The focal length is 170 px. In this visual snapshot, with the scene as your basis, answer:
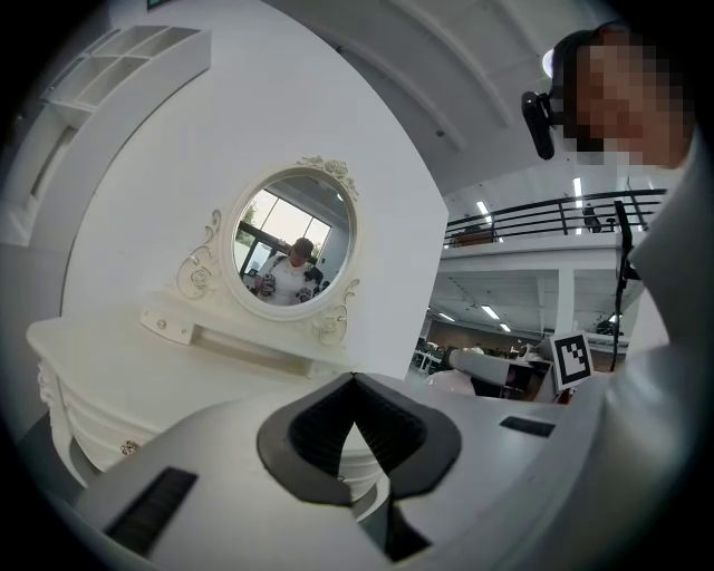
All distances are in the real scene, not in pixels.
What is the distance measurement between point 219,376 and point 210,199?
562mm

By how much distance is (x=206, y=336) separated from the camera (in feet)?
1.430

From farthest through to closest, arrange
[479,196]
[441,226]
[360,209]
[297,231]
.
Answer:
[479,196] > [441,226] > [360,209] > [297,231]

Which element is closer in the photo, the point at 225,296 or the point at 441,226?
the point at 225,296

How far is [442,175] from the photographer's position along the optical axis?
369.5 centimetres

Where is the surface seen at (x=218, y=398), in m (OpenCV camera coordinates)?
(-0.293, 0.241, 0.260)

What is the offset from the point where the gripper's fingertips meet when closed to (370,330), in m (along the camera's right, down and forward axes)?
(0.068, 0.162, 0.686)

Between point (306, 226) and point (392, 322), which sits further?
point (392, 322)

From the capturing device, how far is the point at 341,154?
67.1 cm

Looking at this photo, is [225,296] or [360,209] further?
[360,209]

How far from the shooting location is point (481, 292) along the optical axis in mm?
3529

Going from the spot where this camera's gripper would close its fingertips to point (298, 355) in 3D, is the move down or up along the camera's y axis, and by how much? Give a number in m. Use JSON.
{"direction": "down", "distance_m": 0.173}

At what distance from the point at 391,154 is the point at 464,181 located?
418.5 cm

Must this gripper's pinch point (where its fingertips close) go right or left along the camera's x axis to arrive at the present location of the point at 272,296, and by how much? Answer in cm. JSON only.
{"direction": "left", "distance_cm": 31.3}

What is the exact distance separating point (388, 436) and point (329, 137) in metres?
0.974

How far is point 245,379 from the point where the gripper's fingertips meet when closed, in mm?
456

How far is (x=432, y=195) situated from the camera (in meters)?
1.066

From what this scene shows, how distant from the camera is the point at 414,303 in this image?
98.1cm

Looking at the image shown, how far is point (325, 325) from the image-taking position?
2.176 ft

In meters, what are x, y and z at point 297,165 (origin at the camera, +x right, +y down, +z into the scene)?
(-0.228, -0.477, 0.563)

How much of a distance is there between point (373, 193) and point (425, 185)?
1.755 feet

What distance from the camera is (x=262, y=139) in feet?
1.659

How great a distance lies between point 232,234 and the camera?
48.3 centimetres

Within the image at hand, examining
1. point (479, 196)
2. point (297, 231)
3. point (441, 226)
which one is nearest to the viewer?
point (297, 231)

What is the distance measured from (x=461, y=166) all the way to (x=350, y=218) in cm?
463.2

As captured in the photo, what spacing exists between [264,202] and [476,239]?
348.7 centimetres

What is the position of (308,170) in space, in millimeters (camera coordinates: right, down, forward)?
(-190, -474, 594)
